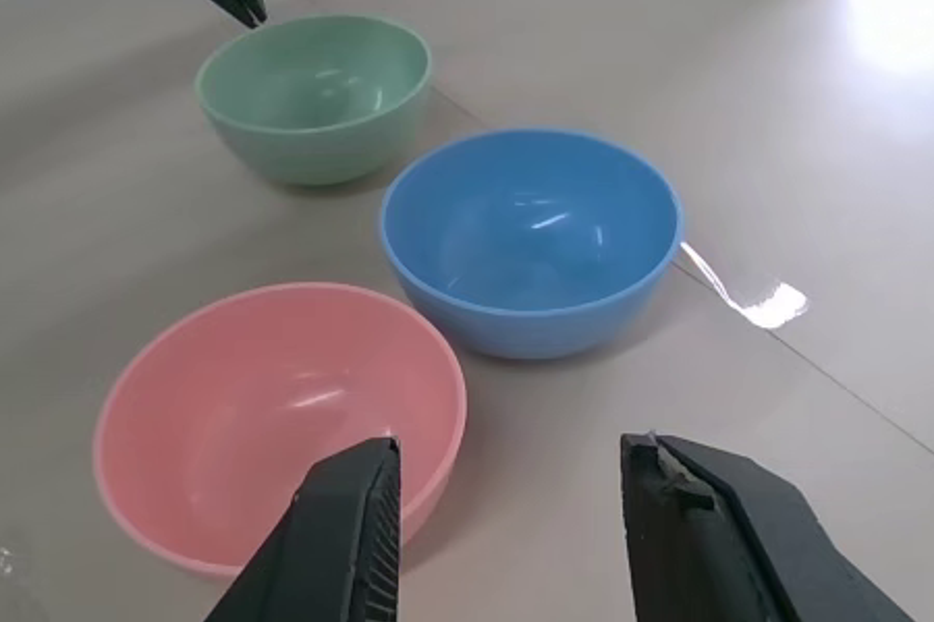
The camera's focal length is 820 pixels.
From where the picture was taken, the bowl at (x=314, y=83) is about 50 cm away.
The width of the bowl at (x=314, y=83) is 12 cm.
